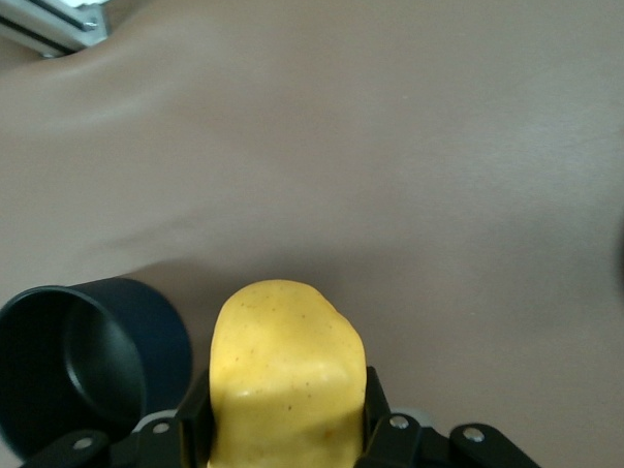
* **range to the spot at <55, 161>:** 42.6 centimeters
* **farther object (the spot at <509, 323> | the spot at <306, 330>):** The spot at <509, 323>
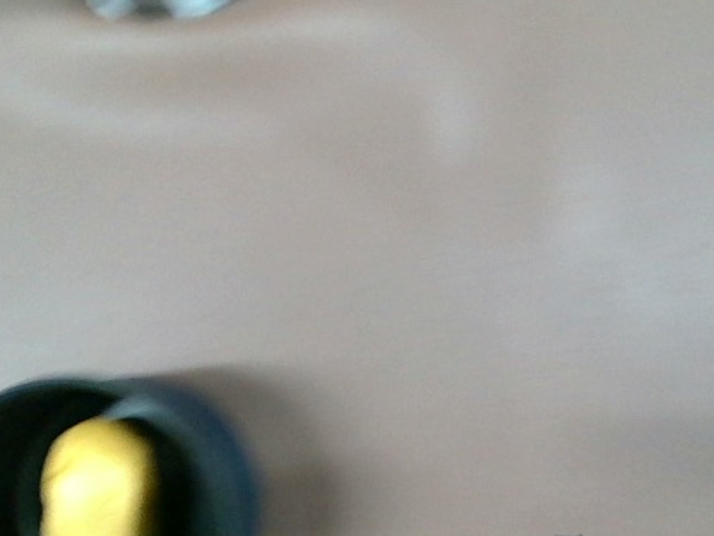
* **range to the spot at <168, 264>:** 43.6 centimeters
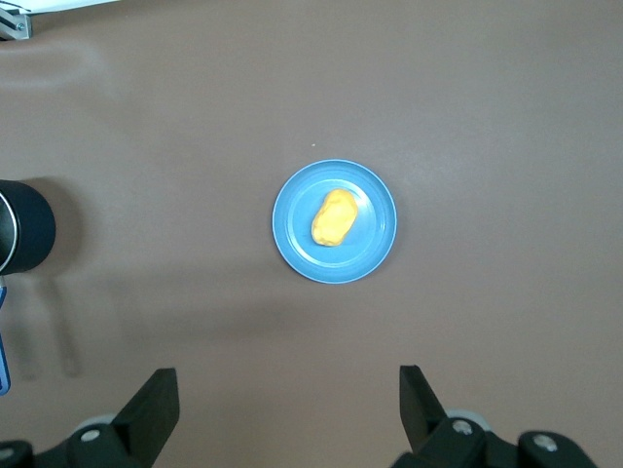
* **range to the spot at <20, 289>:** 66.5 centimeters
